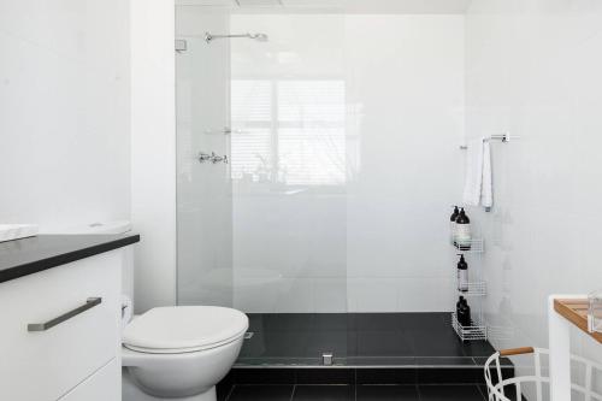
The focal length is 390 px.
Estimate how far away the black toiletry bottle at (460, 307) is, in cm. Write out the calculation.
Endpoints: (460, 295), (460, 322)
True size: about 16.9 cm
Size in pixels = 322 - 295 = 27 px
Distance from the camera = focal length * true size / size in pixels = 390 * 16.9 / 27 = 244.1 cm
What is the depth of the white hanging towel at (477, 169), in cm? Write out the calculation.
Endpoints: (481, 138), (477, 206)
True size: about 37.7 cm
Size in pixels = sqrt((481 - 477)^2 + (206 - 138)^2) = 68 px
Distance from the camera = focal length * true size / size in pixels = 390 * 37.7 / 68 = 216.2 cm
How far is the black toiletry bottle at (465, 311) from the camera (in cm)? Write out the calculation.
Endpoints: (461, 296), (465, 326)
True size: about 19.3 cm
Size in pixels = sqrt((465 - 461)^2 + (326 - 296)^2) = 30 px
Distance from the camera = focal length * true size / size in pixels = 390 * 19.3 / 30 = 250.9 cm
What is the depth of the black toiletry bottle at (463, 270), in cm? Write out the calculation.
Endpoints: (462, 254), (463, 292)
True size: about 24.3 cm
Size in pixels = sqrt((463 - 462)^2 + (292 - 254)^2) = 38 px
Distance from the camera = focal length * true size / size in pixels = 390 * 24.3 / 38 = 249.4 cm
